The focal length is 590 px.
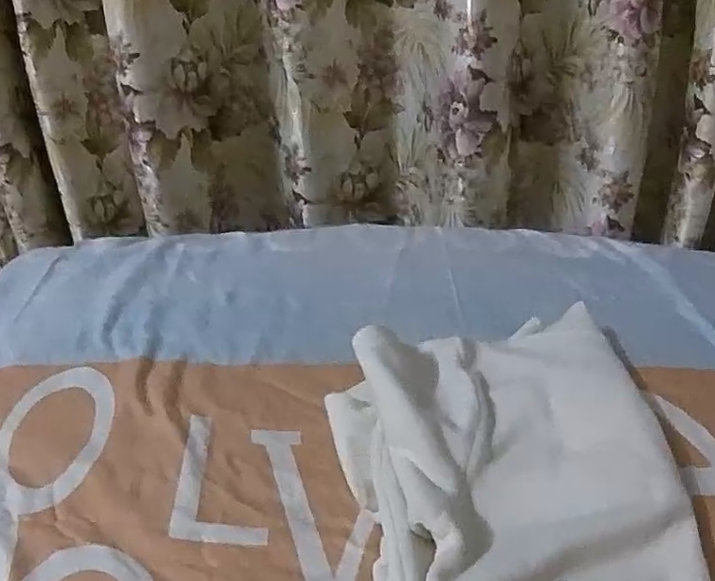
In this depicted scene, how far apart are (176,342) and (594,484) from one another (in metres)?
0.35

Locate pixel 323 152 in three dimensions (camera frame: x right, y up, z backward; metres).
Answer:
(-0.044, 0.198, -0.814)

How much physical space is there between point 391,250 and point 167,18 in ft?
1.42

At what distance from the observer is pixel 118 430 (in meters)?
0.39

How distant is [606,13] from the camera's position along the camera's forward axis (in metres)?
0.65

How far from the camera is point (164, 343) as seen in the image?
19.16 inches

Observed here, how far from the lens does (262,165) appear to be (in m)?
0.89

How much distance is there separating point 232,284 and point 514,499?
0.36 meters

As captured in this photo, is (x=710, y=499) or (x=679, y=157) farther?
(x=679, y=157)

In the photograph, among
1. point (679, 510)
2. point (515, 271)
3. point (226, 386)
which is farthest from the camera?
point (515, 271)

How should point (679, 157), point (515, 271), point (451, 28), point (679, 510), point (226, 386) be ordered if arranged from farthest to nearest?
point (679, 157)
point (451, 28)
point (515, 271)
point (226, 386)
point (679, 510)

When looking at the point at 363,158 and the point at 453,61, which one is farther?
the point at 363,158

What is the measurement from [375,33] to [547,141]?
0.29 meters

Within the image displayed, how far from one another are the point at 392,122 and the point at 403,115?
0.086ft

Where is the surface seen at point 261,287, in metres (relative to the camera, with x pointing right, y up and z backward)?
(-0.092, 0.004, -0.559)

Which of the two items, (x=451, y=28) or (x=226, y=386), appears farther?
(x=451, y=28)

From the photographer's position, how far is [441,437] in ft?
1.03

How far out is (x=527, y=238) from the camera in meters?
0.65

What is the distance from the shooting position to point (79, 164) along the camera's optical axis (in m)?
0.80

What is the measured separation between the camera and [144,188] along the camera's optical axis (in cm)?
78.0

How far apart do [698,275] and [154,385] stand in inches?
23.02

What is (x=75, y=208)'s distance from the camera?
2.685 feet

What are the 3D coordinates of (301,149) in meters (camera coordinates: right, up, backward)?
(-0.074, 0.200, -0.800)
